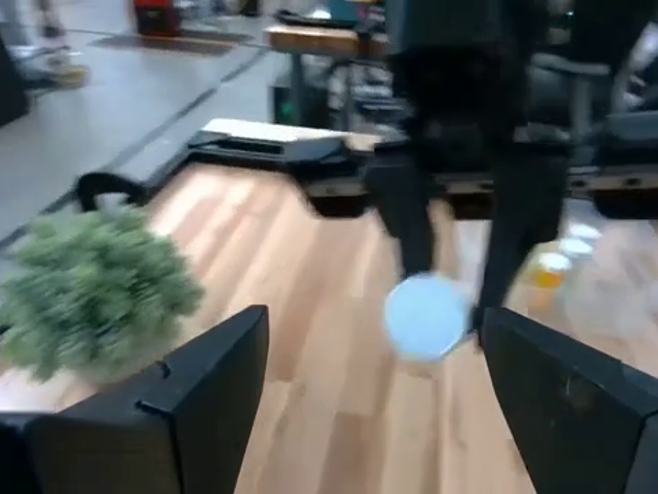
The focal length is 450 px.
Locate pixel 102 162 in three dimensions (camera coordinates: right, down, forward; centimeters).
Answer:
(-127.6, -47.4, 253.4)

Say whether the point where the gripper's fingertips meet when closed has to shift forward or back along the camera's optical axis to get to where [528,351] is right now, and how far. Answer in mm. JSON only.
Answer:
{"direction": "back", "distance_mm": 24}

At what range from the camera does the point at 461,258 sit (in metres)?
0.537

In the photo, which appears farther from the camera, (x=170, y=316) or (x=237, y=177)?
(x=237, y=177)

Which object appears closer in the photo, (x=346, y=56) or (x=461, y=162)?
(x=461, y=162)

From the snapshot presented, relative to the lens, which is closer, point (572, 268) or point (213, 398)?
point (213, 398)

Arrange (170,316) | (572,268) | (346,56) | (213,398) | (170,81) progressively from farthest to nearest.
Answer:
(170,81) > (346,56) > (572,268) > (170,316) > (213,398)

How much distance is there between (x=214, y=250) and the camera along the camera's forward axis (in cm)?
54.5

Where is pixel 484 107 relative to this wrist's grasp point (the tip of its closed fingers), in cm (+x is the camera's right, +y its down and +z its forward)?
(5.7, -8.3, 9.0)

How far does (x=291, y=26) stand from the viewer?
5.411ft

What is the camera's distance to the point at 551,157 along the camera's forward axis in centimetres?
20.4

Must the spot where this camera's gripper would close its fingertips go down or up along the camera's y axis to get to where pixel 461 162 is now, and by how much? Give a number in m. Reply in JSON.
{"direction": "up", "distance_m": 0.061}

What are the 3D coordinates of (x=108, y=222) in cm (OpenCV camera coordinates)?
(-17.1, -1.9, 35.0)

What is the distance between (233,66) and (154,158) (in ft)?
6.103

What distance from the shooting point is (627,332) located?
441 mm

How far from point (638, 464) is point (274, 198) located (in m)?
0.606

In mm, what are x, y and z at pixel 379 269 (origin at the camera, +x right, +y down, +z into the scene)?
(59, 27, 520)

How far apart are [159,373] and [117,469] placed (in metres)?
0.025

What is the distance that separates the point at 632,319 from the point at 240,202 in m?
0.501

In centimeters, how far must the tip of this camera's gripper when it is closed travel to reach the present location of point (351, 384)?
30.0

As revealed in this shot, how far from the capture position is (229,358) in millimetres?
77

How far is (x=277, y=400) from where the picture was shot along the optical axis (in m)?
0.379

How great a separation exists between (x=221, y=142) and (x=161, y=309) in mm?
478

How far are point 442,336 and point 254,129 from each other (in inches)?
28.59

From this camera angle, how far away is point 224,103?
3.325m

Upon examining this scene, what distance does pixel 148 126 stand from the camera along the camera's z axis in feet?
9.644

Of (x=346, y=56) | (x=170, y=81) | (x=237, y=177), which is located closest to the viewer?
(x=237, y=177)
